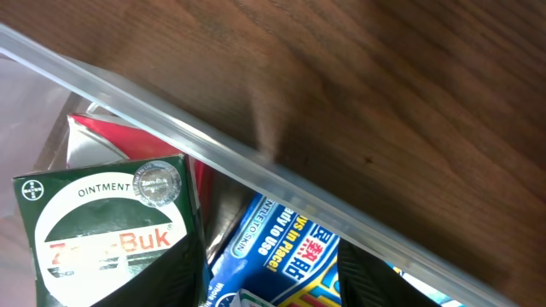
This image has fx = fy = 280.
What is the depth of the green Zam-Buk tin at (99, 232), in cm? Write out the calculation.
True size ≈ 6.5 cm
Endpoints: (30, 245), (198, 214)
Size in pixels = √((198 − 30)² + (245 − 214)²) = 171 px
Distance from the camera = focal length × true size ÷ size in pixels = 280 × 6.5 ÷ 171 = 10.6 cm
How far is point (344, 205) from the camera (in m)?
0.175
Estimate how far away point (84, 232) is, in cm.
10.8
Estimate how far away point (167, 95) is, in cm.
16.8
